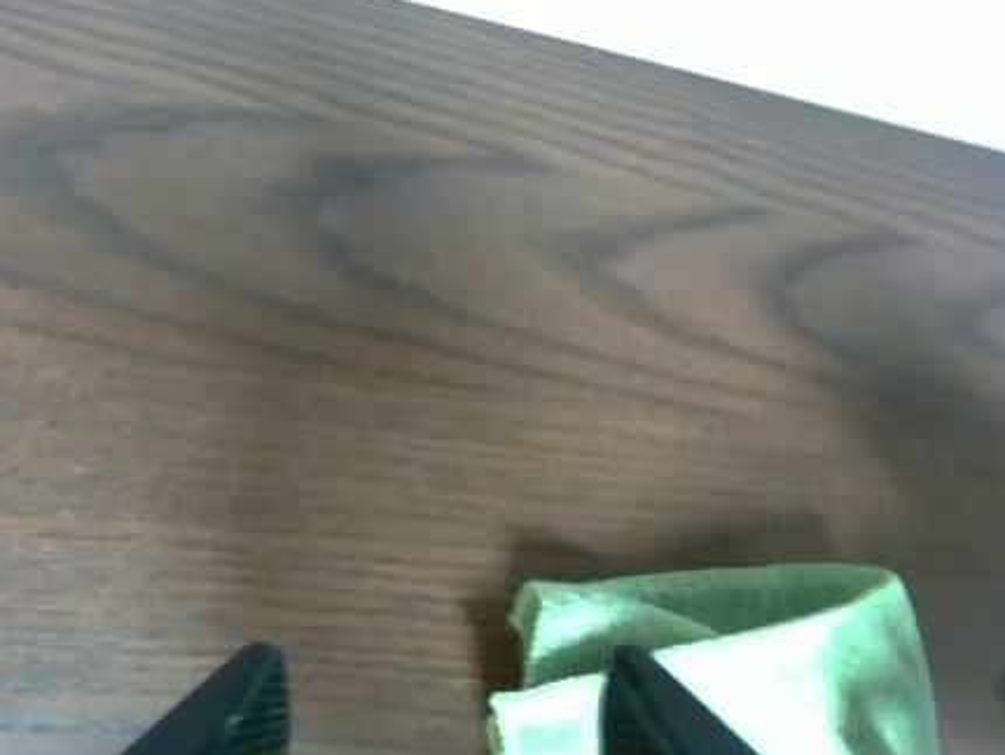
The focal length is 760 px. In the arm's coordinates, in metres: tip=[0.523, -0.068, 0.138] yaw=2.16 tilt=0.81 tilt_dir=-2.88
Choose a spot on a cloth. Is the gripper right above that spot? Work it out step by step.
Cloth: at (786, 641)
Spot straight below the gripper: (275, 661)
Error right in the picture ≈ 0.141 m
Error up in the picture ≈ 0.007 m
Picture right, in the arm's axes = (cos(yaw), sin(yaw)) = (cos(2.16), sin(2.16)) = (-0.556, 0.831)
Picture up, in the arm's axes = (-sin(yaw), cos(yaw)) = (-0.831, -0.556)
Move = error right × picture right + error up × picture up = 0.141 × (-0.556, 0.831) + 0.007 × (-0.831, -0.556) = (-0.084, 0.113) m
Goal = tip + move = (0.523, -0.068) + (-0.084, 0.113) = (0.439, 0.045) m
Length of the move = √((-0.084)² + 0.113²) = 0.141 m
Lined up (within 0.02 m)? 0.141 ≥ 0.02, so no
